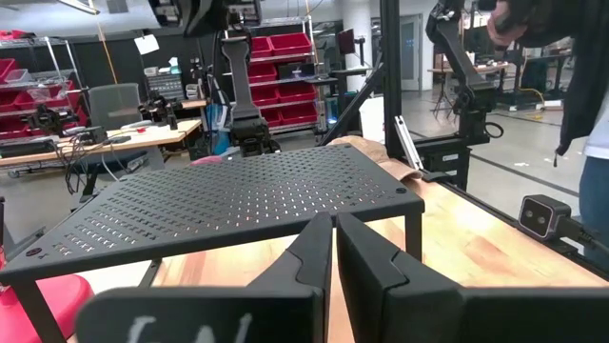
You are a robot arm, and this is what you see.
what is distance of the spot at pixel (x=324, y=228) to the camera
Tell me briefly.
Its depth is about 0.3 ft.
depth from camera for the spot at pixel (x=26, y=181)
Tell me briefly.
It's about 13.2 ft away.
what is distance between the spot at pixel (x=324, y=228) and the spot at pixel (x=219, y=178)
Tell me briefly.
Straight line: 1.0 ft.
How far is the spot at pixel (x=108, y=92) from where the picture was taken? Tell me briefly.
About 9.6 ft.
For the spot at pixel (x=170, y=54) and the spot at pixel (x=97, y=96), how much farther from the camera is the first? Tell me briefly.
It's 5.7 ft farther away.
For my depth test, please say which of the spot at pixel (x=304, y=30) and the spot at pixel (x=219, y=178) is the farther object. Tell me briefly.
The spot at pixel (x=304, y=30), it's more distant.
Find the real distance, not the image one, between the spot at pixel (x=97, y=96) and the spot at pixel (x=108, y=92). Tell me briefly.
About 0.3 ft apart.
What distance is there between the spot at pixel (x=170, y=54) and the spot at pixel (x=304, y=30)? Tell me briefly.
That's roughly 6.8 ft.
